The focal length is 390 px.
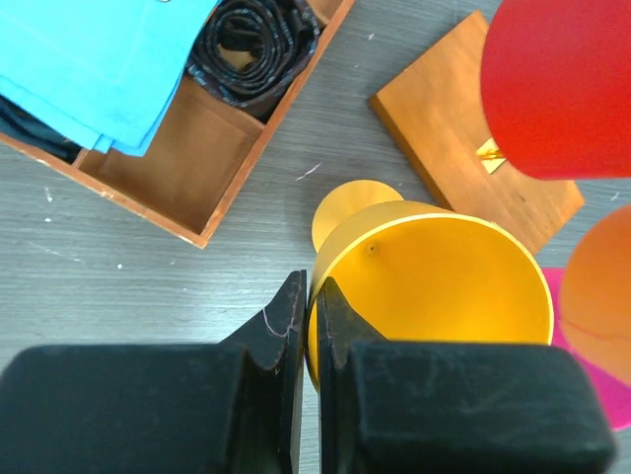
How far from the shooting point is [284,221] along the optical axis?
312mm

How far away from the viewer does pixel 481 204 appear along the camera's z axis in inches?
13.39

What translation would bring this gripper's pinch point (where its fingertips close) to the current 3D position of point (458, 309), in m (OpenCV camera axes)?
(0.063, 0.013, 0.013)

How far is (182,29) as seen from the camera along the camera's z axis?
0.672 feet

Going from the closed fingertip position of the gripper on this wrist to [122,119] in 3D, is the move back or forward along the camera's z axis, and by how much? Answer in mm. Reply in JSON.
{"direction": "forward", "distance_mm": 63}

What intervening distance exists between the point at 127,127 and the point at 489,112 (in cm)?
18.5

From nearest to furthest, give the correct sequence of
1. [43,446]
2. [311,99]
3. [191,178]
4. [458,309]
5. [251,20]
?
[43,446] < [458,309] < [251,20] < [191,178] < [311,99]

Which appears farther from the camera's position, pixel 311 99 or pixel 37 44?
pixel 311 99

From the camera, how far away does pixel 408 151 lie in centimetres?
32.3

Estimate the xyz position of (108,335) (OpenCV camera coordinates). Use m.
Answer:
(-0.154, 0.072, 0.284)

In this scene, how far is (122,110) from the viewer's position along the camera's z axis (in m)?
0.212

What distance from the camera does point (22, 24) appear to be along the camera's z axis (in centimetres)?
19.5

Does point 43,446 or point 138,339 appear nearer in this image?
point 43,446

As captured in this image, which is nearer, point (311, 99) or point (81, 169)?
point (81, 169)

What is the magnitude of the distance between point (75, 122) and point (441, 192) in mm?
268

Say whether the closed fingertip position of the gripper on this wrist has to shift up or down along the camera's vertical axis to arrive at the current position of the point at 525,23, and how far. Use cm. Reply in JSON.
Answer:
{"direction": "up", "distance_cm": 8.8}

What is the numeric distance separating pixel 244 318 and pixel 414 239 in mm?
179

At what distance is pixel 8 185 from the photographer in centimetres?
25.6

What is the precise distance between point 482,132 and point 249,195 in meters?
0.206

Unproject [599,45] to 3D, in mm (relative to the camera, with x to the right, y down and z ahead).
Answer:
(79, -54, 107)

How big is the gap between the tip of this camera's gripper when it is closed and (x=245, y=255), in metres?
0.166

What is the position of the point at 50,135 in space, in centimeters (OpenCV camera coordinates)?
(-14.9, -5.8, 21.4)

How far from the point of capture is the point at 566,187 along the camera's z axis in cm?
36.5

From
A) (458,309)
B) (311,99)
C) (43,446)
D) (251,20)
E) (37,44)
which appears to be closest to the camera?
(43,446)

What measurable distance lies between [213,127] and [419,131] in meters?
0.163

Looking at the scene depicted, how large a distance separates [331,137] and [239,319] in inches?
6.50

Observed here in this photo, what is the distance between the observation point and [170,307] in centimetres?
29.4
